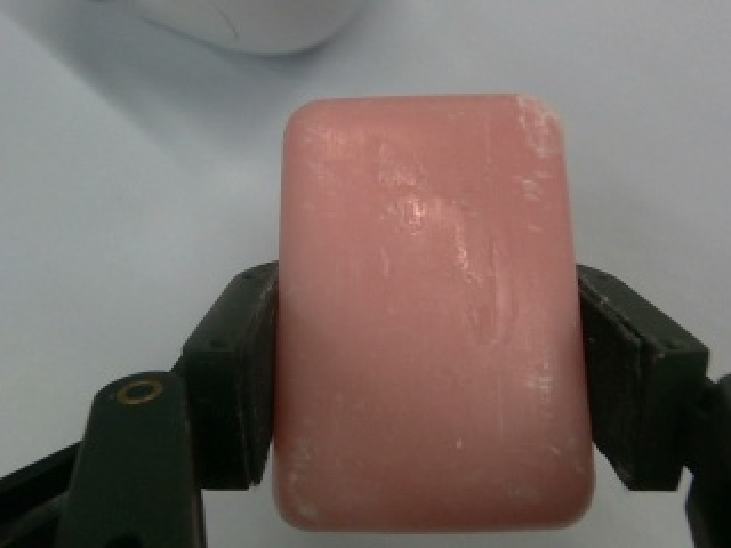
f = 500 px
Let me know the depth of pixel (x=236, y=176). I need it in centimeters. Return JSON. Answer: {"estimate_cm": 16.7}
camera to pixel (x=480, y=430) distance pls
I need it in centimeters. Return JSON. Answer: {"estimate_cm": 7.2}
closer one? pixel (x=28, y=172) / the pink soap bar at (x=435, y=309)
Return JSON. Answer: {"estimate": "pink soap bar at (x=435, y=309)"}
Report the depth value at pixel (x=1, y=359). I need it in centimeters. Return JSON. Answer: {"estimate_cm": 15.5}
